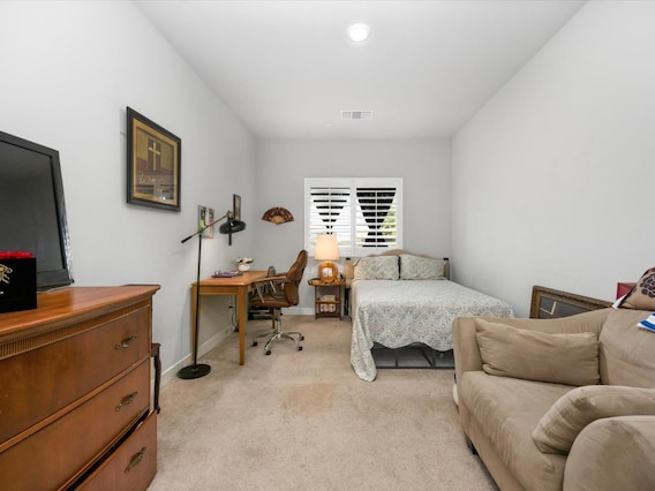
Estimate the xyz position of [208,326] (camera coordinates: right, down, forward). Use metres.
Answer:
(-1.31, 0.90, 3.38)

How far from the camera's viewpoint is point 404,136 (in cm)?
487

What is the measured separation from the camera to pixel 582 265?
214 cm

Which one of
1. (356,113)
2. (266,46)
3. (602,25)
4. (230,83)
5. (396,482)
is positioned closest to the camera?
(396,482)

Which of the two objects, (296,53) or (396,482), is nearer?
(396,482)

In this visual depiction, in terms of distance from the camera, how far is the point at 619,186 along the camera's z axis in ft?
6.00

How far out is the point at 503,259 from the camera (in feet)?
10.7

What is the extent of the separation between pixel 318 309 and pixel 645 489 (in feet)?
14.1

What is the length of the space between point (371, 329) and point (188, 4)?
2943mm

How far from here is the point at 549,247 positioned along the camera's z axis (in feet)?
8.18

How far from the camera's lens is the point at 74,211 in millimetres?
1779

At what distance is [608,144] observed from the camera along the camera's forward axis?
1.91 metres

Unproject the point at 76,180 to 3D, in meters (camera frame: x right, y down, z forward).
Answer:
(-1.44, -0.38, 1.80)

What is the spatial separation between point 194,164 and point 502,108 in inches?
133

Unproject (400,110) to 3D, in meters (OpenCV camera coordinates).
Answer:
(0.97, -1.77, 3.88)

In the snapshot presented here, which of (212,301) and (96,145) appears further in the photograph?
(212,301)

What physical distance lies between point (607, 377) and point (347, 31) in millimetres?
2846

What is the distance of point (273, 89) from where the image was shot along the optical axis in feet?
11.2

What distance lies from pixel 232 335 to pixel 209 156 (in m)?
2.22

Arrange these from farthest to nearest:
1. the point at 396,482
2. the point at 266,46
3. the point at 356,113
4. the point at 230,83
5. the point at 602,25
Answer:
the point at 356,113 > the point at 230,83 > the point at 266,46 > the point at 602,25 > the point at 396,482

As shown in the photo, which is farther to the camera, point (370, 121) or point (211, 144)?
point (370, 121)

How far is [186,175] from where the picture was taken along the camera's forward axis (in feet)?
9.61

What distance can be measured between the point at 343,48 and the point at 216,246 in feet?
8.02
